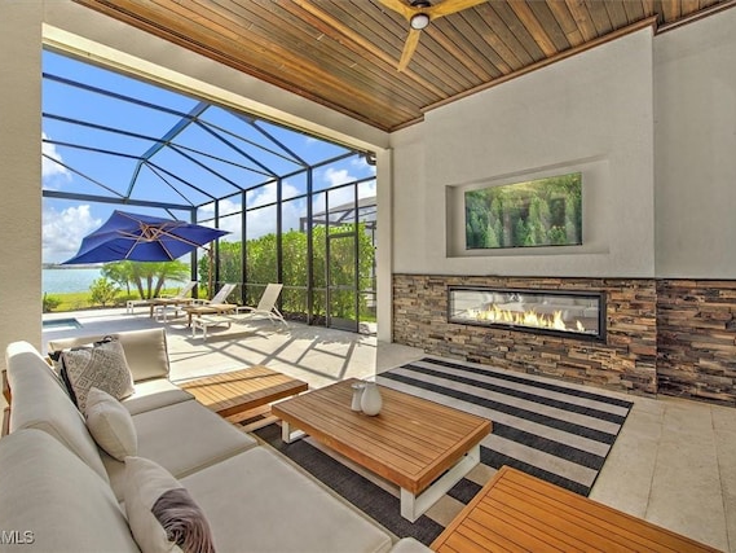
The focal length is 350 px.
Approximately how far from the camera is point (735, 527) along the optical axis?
75.1 inches

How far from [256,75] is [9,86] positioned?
2.33 meters

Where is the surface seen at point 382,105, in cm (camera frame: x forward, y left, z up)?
(525, -20, 253)

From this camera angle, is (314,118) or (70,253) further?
(70,253)

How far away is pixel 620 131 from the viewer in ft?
12.5

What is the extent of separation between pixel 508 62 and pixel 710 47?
182 cm

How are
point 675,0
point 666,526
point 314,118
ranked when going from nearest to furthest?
1. point 666,526
2. point 675,0
3. point 314,118

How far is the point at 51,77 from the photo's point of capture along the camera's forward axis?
499 centimetres

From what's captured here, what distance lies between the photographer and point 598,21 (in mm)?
3604

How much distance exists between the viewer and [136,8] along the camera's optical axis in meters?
3.12

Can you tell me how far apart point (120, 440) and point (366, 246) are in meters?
5.76

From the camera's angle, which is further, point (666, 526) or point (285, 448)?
point (285, 448)

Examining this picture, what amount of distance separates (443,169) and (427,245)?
1.14 metres

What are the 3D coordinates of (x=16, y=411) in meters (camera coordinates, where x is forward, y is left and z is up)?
(1.21, 1.24, -0.47)

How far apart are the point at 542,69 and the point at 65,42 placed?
492 centimetres

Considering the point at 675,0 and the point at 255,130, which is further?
the point at 255,130

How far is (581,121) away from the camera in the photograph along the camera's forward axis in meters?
4.06

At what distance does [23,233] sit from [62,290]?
10217 mm

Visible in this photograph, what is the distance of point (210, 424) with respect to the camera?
2.05 meters

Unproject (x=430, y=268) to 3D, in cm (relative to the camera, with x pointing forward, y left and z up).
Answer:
(549, -95, 12)

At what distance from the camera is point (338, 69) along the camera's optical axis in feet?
13.8

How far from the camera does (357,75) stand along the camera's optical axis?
4365 mm

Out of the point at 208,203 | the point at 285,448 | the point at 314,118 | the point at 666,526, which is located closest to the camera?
the point at 666,526
